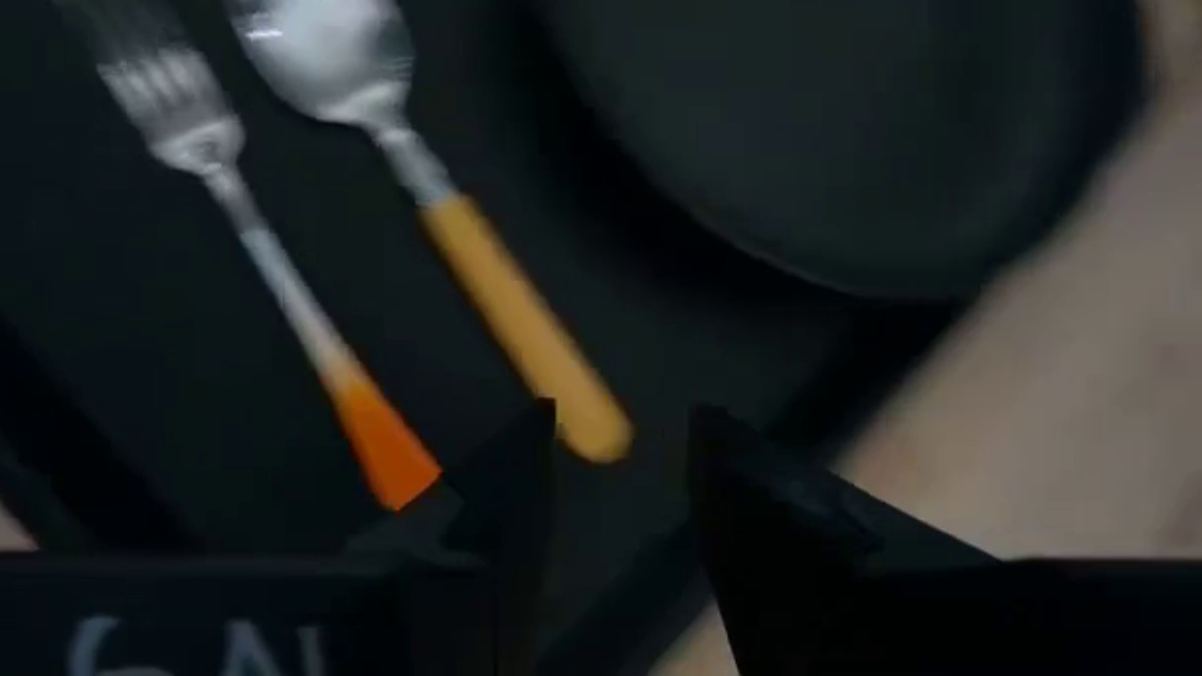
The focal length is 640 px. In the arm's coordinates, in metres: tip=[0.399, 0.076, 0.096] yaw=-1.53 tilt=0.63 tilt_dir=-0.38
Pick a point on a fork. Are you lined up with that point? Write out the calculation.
Fork: at (303, 319)
Going straight down, the gripper lands at: (524, 449)
Gap right in the picture ~ -0.065 m
Gap up in the picture ~ 0.035 m
Picture right, in the arm's axes = (cos(yaw), sin(yaw)) = (cos(-1.53), sin(-1.53)) = (0.041, -0.999)
Picture up, in the arm's axes = (-sin(yaw), cos(yaw)) = (0.999, 0.041)
Move = gap right * picture right + gap up * picture up = -0.065 * (0.041, -0.999) + 0.035 * (0.999, 0.041) = (0.032, 0.066) m
Target = tip + move = (0.399, 0.076) + (0.032, 0.066) = (0.431, 0.142) m
Distance to move = sqrt(0.032**2 + 0.066**2) = 0.073 m
Lined up (within 0.02 m)? 0.073 >= 0.02, so no
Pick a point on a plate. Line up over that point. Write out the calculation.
Plate: at (827, 103)
Going straight down, the gripper lands at: (524, 449)
Gap right in the picture ~ 0.114 m
Gap up in the picture ~ 0.130 m
Picture right, in the arm's axes = (cos(yaw), sin(yaw)) = (cos(-1.53), sin(-1.53)) = (0.041, -0.999)
Picture up, in the arm's axes = (-sin(yaw), cos(yaw)) = (0.999, 0.041)
Move = gap right * picture right + gap up * picture up = 0.114 * (0.041, -0.999) + 0.130 * (0.999, 0.041) = (0.135, -0.109) m
Target = tip + move = (0.399, 0.076) + (0.135, -0.109) = (0.534, -0.033) m
Distance to move = sqrt(0.135**2 + (-0.109)**2) = 0.174 m
Lined up to begin with (within 0.02 m)? 0.174 >= 0.02, so no
